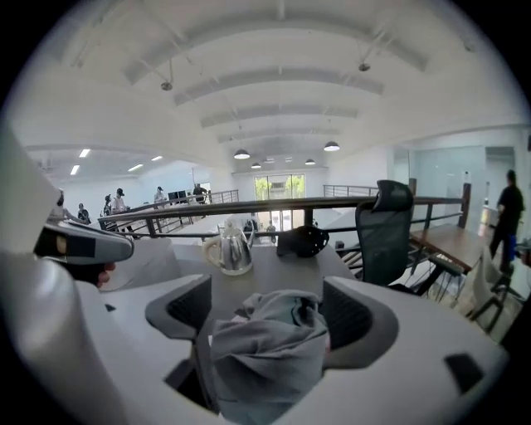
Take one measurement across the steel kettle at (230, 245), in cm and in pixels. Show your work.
True size ≈ 18.8 cm
Edges: (218, 235), (251, 262)
Size in pixels = sqrt((251 - 218)^2 + (262 - 235)^2) = 43 px
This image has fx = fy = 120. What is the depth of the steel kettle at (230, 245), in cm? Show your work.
Distance = focal length * true size / size in pixels = 120 * 18.8 / 43 = 52.5 cm
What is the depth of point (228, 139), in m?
4.917
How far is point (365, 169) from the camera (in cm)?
376.2
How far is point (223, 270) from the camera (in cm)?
51.0
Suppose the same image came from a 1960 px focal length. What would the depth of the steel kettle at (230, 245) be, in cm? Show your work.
Distance = focal length * true size / size in pixels = 1960 * 18.8 / 43 = 856.9 cm
